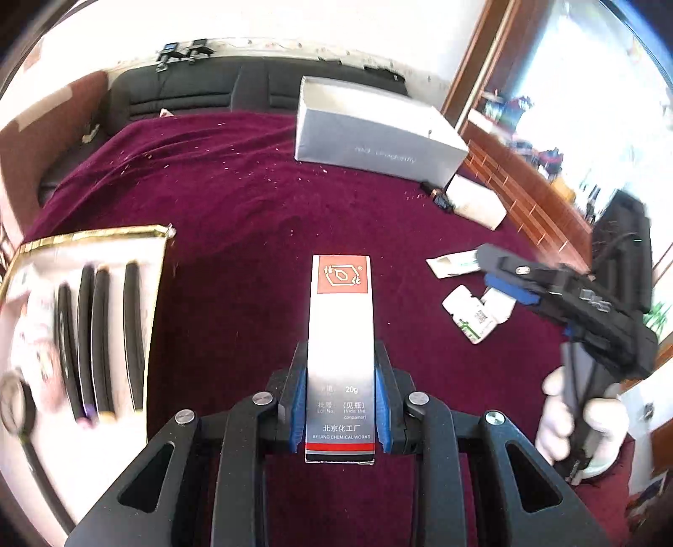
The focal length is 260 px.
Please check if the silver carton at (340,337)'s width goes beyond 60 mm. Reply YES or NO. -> NO
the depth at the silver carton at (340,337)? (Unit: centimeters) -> ~9.7 cm
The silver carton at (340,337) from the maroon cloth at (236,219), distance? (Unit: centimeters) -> ~21.7 cm
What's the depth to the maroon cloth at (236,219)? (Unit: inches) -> ~10.2 in
